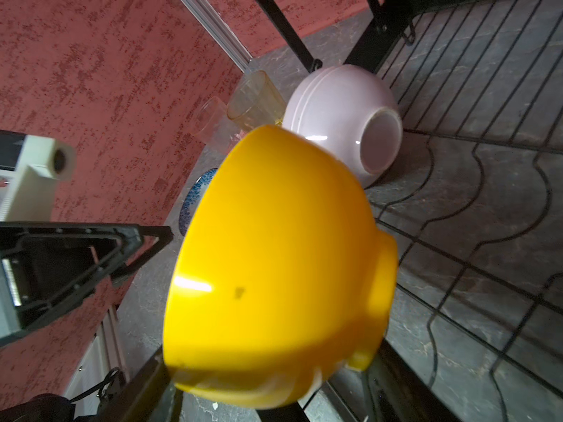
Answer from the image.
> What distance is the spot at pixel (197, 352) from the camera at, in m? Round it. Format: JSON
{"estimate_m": 0.06}
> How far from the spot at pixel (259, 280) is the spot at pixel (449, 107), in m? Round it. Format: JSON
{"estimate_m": 0.26}
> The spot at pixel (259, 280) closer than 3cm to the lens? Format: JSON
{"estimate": false}
